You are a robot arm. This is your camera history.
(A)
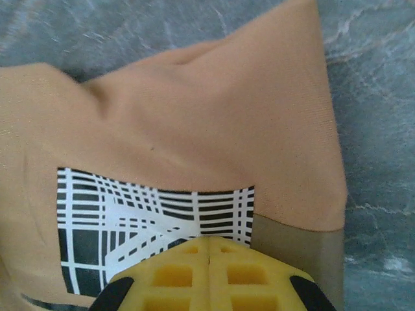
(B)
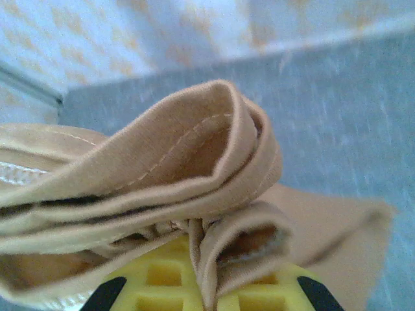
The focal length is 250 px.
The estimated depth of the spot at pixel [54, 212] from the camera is 6.9 centimetres.
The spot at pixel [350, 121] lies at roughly 32.8 centimetres from the camera.
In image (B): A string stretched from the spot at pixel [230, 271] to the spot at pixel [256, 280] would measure 0.7 centimetres.
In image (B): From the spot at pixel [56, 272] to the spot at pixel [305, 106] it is 34.9 centimetres.
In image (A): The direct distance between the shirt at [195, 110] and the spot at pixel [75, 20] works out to 7.1 centimetres.
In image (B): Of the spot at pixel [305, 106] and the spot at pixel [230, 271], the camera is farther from the spot at pixel [305, 106].
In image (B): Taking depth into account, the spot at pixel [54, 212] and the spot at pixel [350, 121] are 34.8 centimetres apart.
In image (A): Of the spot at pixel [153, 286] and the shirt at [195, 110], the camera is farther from the shirt at [195, 110].
